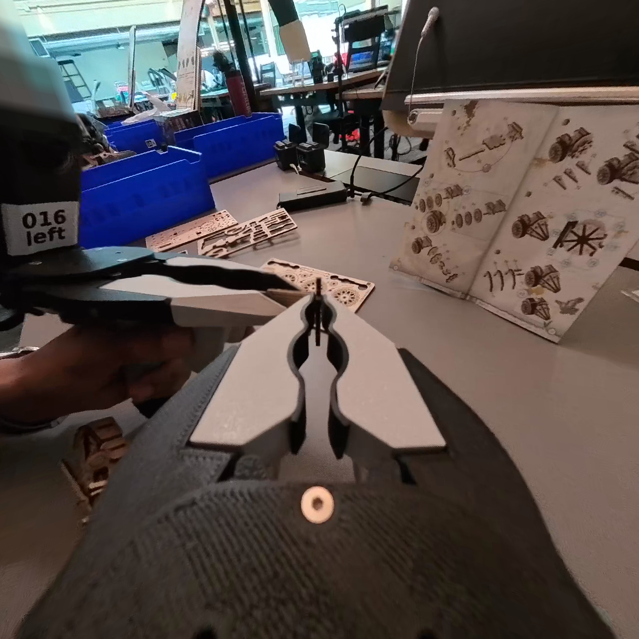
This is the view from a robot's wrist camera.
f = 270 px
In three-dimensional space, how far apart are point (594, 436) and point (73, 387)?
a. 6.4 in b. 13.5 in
b.

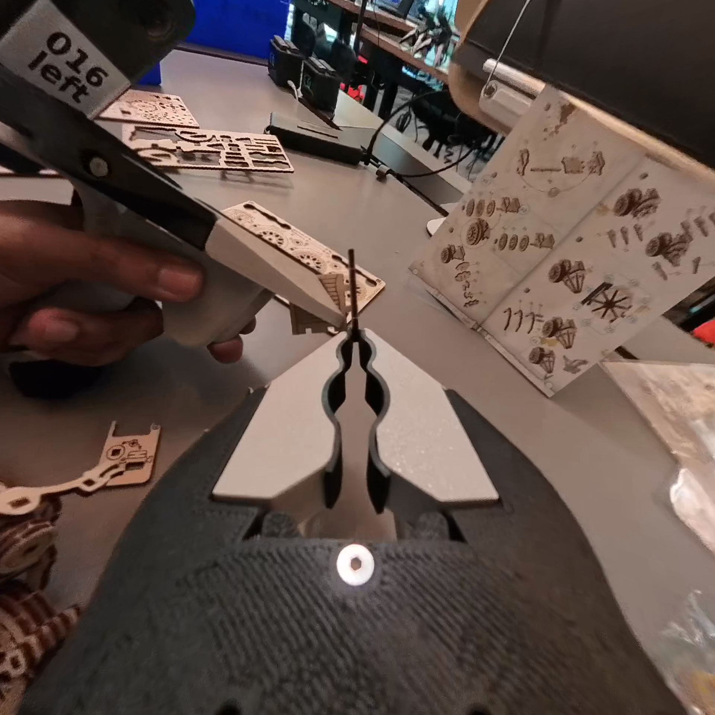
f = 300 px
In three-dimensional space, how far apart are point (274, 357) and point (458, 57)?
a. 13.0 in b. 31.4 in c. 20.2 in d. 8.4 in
a.

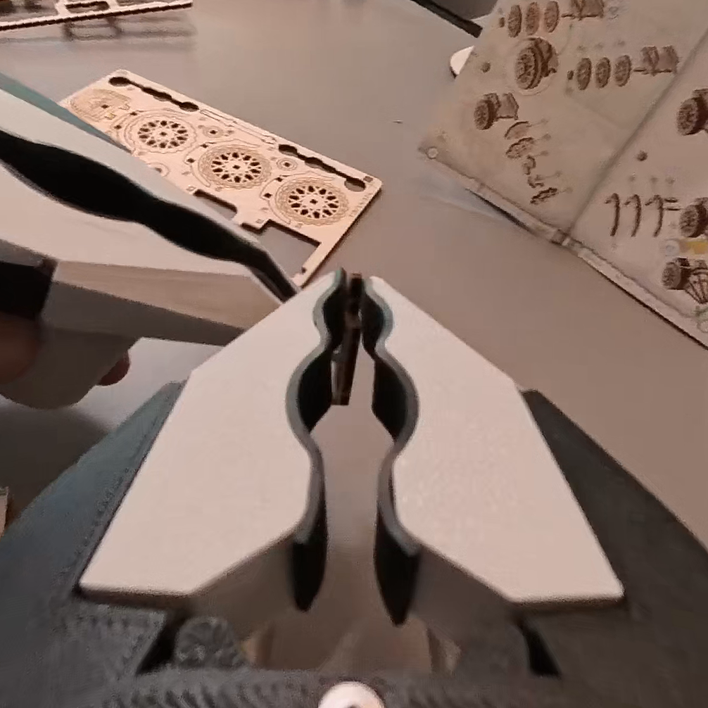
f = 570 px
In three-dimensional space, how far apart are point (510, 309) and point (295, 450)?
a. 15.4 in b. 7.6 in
b.

